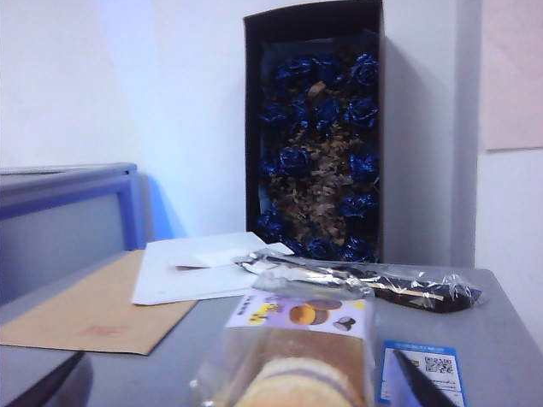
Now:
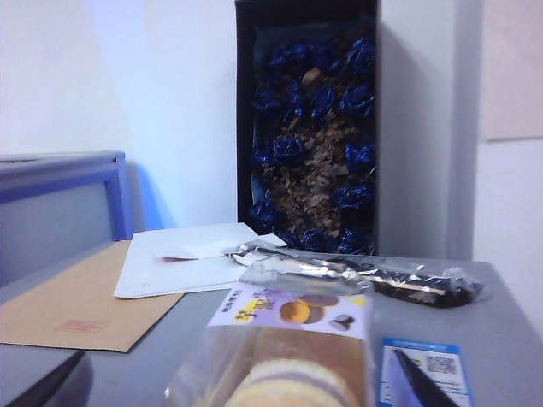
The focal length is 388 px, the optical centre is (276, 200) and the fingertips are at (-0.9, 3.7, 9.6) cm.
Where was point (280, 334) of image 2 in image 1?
[289, 335]
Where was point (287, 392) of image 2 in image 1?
[296, 386]
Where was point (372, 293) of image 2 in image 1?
[373, 298]
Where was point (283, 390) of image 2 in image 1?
[292, 384]
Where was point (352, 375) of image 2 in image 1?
[354, 372]
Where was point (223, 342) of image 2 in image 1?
[238, 342]
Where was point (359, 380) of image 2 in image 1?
[360, 376]
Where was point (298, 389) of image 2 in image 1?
[305, 383]
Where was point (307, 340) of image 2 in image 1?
[313, 340]
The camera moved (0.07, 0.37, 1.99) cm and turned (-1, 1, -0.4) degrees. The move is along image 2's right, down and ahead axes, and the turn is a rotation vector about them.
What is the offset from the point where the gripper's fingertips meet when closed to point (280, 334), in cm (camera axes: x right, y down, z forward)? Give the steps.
Match in image 1: (289, 335)
Lens distortion: small
With the camera's turn undone = (289, 335) rotated by (1, -1, 0.4) degrees = (281, 327)
Shift in y = 327 - 334 = -7 px, too small to triangulate
Estimated depth: about 14.3 cm
Right of the camera = (x - centre x) * depth / focal length = (280 - 276) * 14.3 / 388 = 0.1 cm
Down from the camera = (y - centre y) * depth / focal length = (334 - 200) * 14.3 / 388 = 4.9 cm
Offset = (right, down, depth) - fingertips = (0.1, 4.9, 14.3) - (-0.9, 3.7, 9.6) = (1.0, 1.2, 4.7) cm
Would closing now pinch that exact spot? no
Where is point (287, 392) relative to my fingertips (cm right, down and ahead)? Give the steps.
Match in image 1: (296, 386)
Lens distortion: small, but the parallax is too slight for a reliable depth
Estimated depth: about 13.5 cm
Right of the camera = (x - centre x) * depth / focal length = (287 - 276) * 13.5 / 388 = 0.4 cm
Down from the camera = (y - centre y) * depth / focal length = (392 - 200) * 13.5 / 388 = 6.7 cm
Offset = (right, down, depth) - fingertips = (0.4, 6.7, 13.5) - (-0.9, 3.7, 9.6) = (1.3, 3.0, 3.9) cm
Would closing now pinch that exact spot? no
